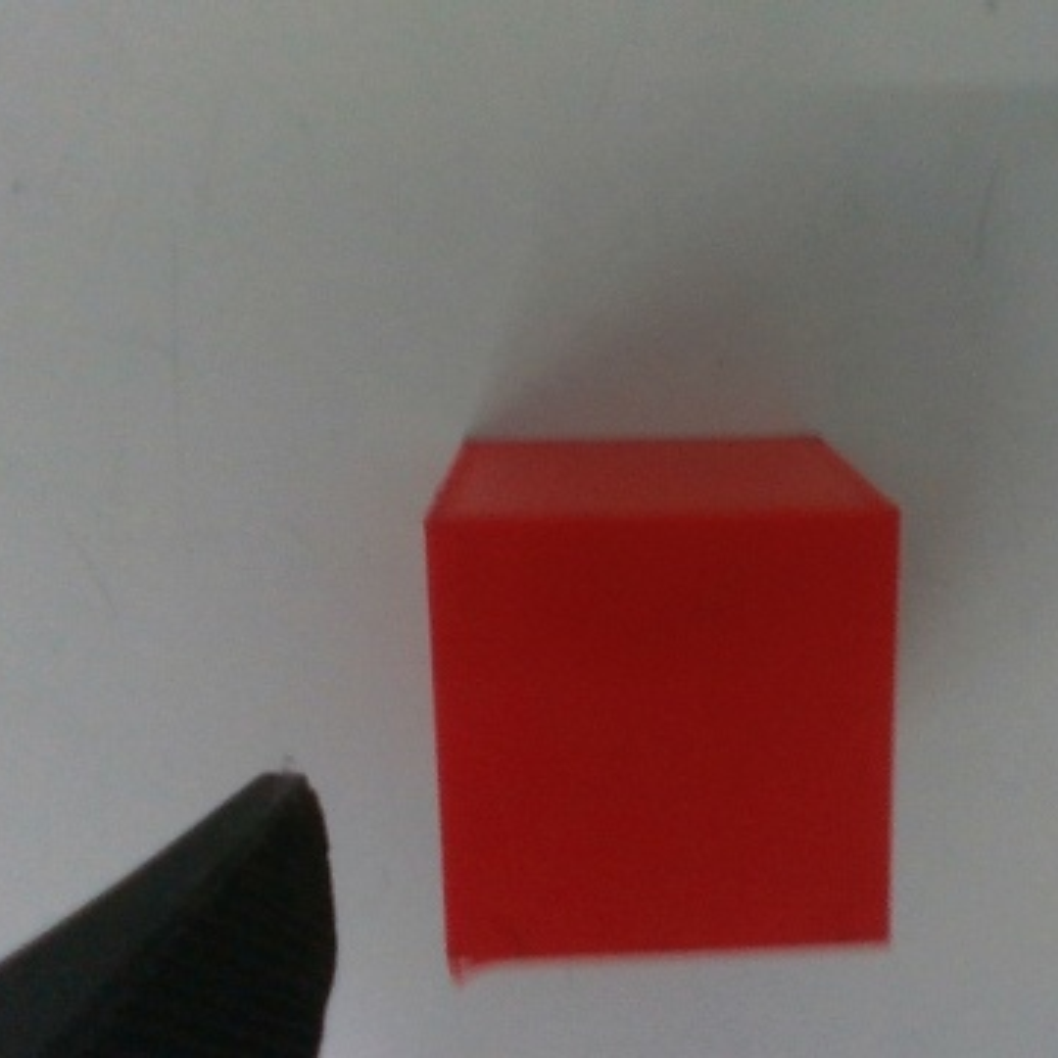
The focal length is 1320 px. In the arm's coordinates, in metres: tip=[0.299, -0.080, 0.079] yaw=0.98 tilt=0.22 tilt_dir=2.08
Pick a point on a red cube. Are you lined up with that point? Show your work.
Red cube: pixel (662, 692)
Going straight down, the gripper lands at: (699, 813)
Error right in the image ≈ -0.004 m
Error up in the image ≈ 0.013 m
Image right, in the arm's axes = (cos(yaw), sin(yaw)) = (cos(0.98), sin(0.98)) = (0.557, 0.830)
Image up, in the arm's axes = (-sin(yaw), cos(yaw)) = (-0.830, 0.557)
Move = error right × image right + error up × image up = -0.004 × (0.557, 0.830) + 0.013 × (-0.830, 0.557) = (-0.013, 0.004) m
Goal = tip + move = (0.299, -0.080) + (-0.013, 0.004) = (0.286, -0.076) m
Distance to move = √((-0.013)² + 0.004²) = 0.014 m
Lined up (within 0.02 m)? 0.014 < 0.02, so yes
